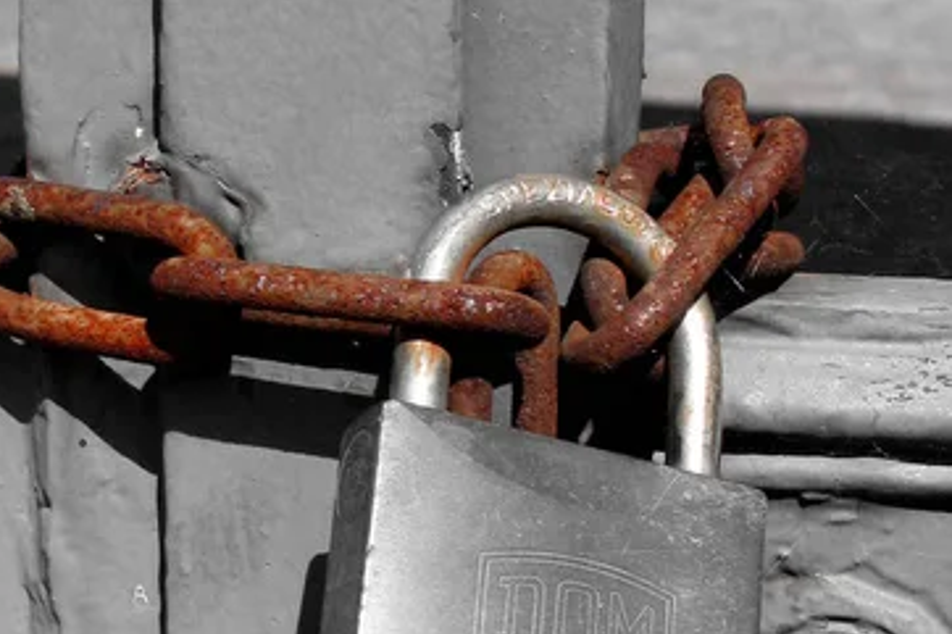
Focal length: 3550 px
How much jaw opening does the padlock shackle require? Tell me briefly.
Looks like 4.1 cm.
What is the Euclidean distance between the padlock near (540, 598) and the padlock shackle near (621, 245)? Tell me briefly.
Straight line: 4.9 cm.
